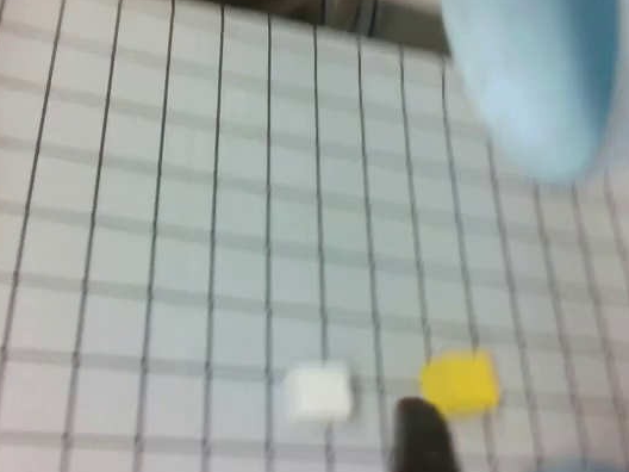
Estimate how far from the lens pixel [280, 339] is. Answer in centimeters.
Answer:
49.3 cm
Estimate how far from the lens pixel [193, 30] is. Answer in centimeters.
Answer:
58.3 cm
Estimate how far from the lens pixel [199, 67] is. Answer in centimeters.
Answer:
57.0 cm
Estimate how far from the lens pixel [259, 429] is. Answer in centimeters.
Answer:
45.8 cm
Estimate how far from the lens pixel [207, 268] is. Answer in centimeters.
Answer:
49.5 cm
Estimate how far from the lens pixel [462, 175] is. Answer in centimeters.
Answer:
62.6 cm
